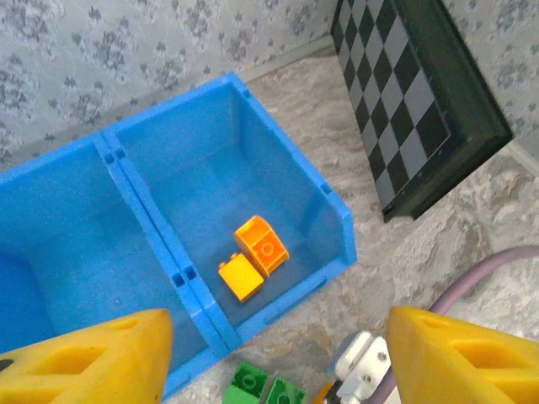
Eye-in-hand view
(1) Pushing it toward the image centre, which direction does the black chequered board at (402, 128) go: left or right?
Solution: left
(2) If you counted objects on each side of the photo's vertical midline, which side's count, left or right, would include the black chequered board at (402, 128)?
Solution: right
